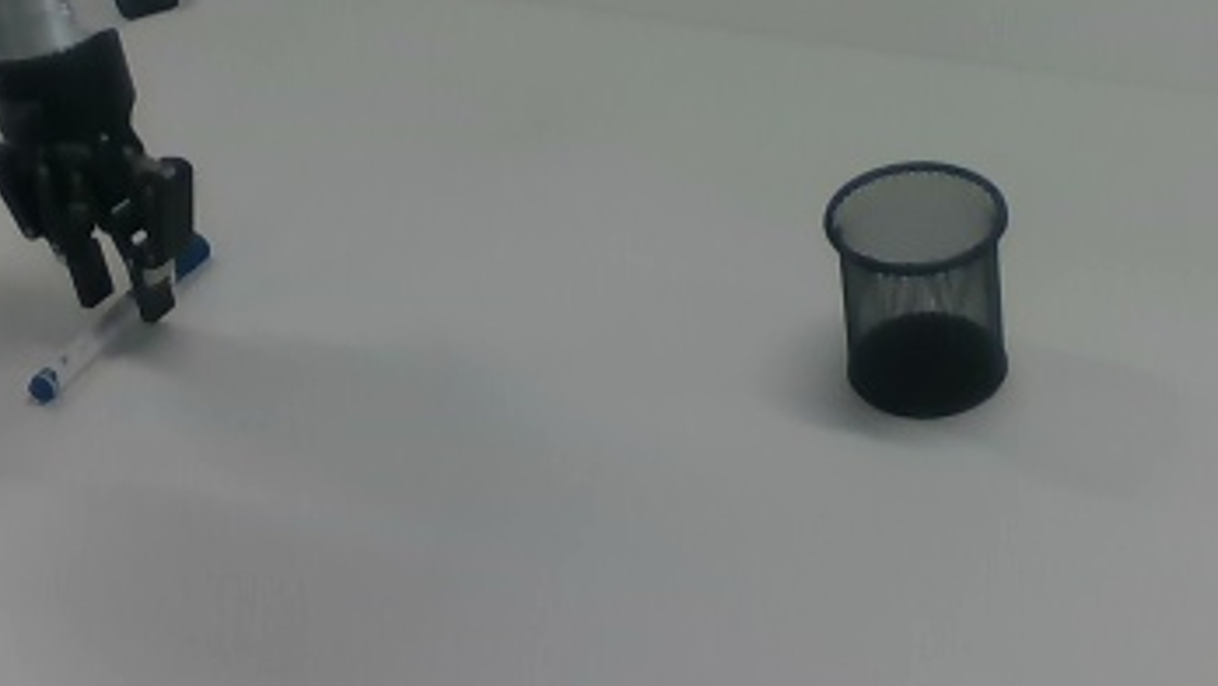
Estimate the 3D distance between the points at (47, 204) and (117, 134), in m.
0.07
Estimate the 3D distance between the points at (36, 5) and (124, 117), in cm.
8.8
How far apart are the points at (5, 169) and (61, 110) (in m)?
0.10
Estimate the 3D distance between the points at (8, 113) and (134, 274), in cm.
11.9
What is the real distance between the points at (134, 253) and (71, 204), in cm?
4.9
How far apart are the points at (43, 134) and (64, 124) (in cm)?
1.3
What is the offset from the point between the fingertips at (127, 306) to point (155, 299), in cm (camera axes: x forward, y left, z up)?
-2.9, -2.2, 0.6
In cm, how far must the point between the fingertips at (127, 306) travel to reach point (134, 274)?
4.4
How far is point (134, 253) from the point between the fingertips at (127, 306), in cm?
6.1
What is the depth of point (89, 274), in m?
1.22
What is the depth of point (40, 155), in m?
1.18
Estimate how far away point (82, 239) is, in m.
1.22
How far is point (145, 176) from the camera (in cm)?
114.6
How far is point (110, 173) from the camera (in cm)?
115.0
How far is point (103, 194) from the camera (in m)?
1.16
